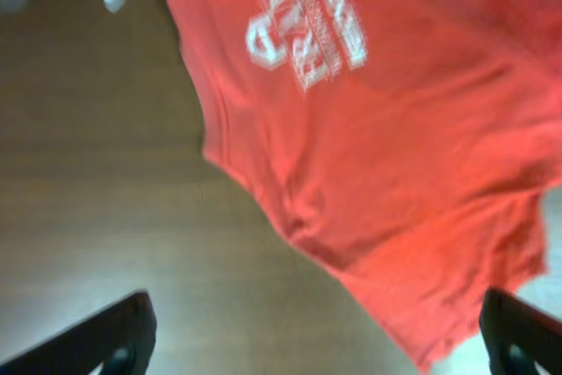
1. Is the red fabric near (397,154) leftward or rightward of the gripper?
Right.
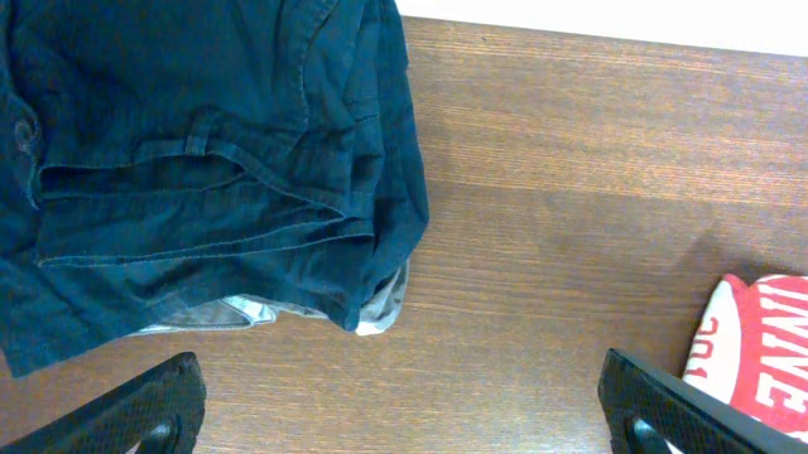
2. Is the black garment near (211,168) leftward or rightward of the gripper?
Left.
